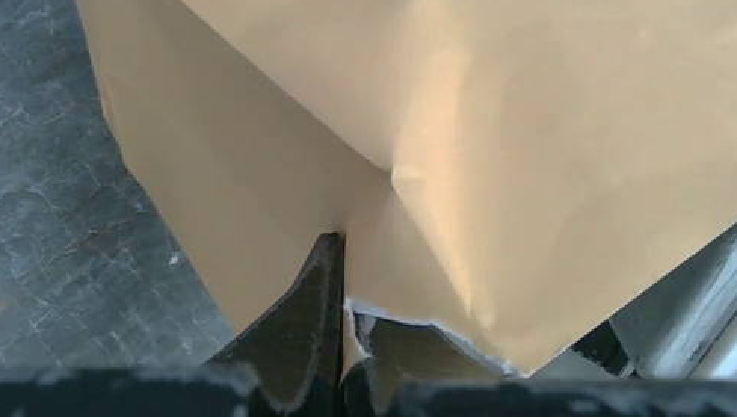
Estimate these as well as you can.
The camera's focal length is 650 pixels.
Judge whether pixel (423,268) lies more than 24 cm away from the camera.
no

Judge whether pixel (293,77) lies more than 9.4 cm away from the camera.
yes

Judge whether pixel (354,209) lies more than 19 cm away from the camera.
no

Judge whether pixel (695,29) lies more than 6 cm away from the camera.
yes

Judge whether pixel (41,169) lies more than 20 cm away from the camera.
yes

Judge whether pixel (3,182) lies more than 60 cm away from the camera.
no

